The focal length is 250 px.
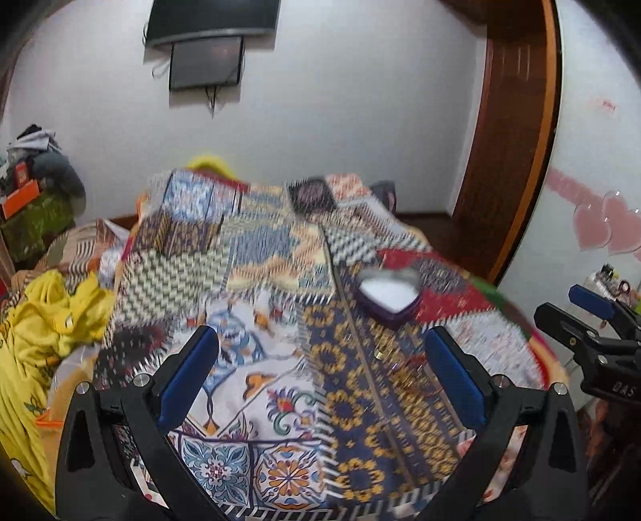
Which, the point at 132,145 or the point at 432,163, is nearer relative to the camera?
the point at 132,145

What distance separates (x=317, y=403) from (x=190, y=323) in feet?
0.615

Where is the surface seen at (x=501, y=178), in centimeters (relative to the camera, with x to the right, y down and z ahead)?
(135.2, -60.1, 142.0)

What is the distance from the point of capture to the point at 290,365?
0.766 ft

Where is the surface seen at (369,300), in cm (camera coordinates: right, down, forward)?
(6.1, 5.4, 31.0)

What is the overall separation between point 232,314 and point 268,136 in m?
1.310

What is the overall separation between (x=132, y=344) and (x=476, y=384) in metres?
0.360

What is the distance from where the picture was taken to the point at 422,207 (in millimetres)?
2030

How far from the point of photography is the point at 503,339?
10.22 inches

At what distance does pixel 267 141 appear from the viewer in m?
1.316

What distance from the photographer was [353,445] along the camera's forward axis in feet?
0.540

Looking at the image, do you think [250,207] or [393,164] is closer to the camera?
[250,207]

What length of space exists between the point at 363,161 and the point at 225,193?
1.223 m

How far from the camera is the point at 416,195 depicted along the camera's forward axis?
1.930m

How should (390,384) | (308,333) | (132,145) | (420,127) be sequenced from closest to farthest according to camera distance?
1. (390,384)
2. (308,333)
3. (132,145)
4. (420,127)

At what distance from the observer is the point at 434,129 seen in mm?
1602

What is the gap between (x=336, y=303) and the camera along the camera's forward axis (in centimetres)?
34.7

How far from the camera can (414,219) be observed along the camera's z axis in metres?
2.071

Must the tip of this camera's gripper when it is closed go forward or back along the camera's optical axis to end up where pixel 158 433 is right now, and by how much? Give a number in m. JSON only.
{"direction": "back", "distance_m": 0.089}

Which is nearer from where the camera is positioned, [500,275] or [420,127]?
[500,275]

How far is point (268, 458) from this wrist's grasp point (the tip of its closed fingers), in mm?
136

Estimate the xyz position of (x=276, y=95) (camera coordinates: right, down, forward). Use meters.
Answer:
(-0.258, -0.933, 1.169)

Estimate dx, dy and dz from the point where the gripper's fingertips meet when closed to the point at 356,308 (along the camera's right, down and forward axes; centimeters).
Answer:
(4.9, 3.6, 20.8)

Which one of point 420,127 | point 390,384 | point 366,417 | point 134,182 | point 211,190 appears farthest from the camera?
point 420,127

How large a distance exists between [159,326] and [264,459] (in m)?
0.242

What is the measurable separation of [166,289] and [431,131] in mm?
1980

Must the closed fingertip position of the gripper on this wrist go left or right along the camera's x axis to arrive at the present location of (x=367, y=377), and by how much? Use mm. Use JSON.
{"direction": "right", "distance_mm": 50}
